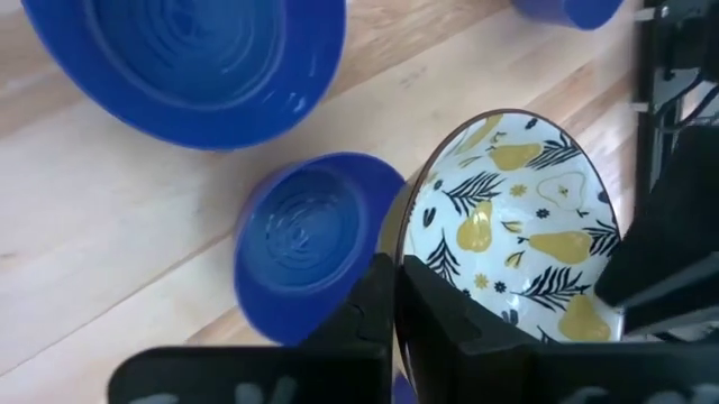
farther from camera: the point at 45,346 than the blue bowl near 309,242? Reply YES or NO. NO
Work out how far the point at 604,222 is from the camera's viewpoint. The range from the camera to the point at 604,222 is 0.156 meters.
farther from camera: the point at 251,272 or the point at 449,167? Given the point at 251,272 and the point at 449,167, the farther one from the lens is the point at 251,272.
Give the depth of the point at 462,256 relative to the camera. The point at 462,256 sits 0.158 meters from the camera.
